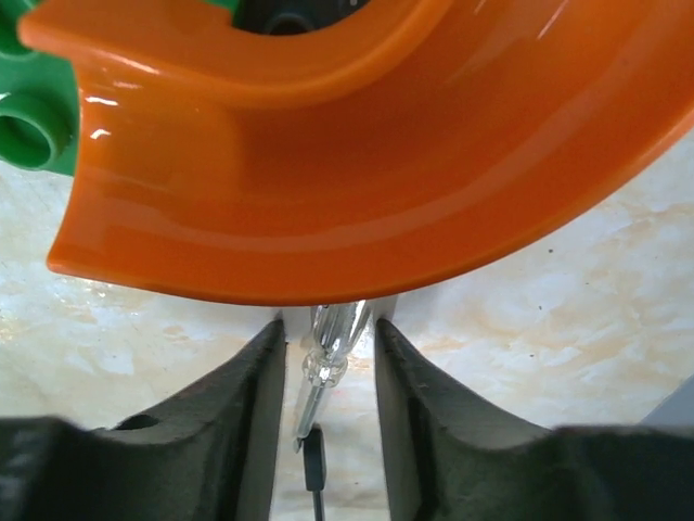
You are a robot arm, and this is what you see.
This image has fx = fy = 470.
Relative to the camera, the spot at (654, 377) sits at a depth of 17.2 cm.
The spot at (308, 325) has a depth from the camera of 14.9 cm.
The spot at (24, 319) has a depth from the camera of 14.5 cm.
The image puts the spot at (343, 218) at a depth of 6.0 cm.
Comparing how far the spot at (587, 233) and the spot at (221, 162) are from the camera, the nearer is the spot at (221, 162).
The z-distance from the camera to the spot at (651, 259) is 12.9 cm.
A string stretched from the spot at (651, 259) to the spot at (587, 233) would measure 2.4 cm.
